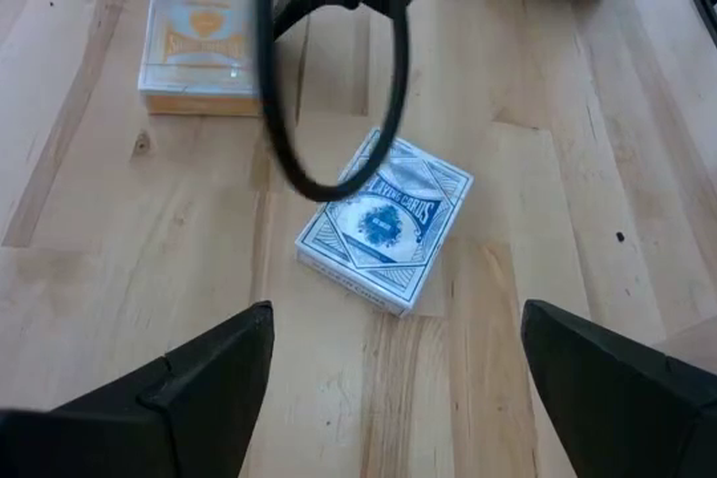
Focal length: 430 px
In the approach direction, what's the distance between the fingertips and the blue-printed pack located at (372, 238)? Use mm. 110 mm
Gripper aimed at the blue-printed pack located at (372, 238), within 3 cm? Yes
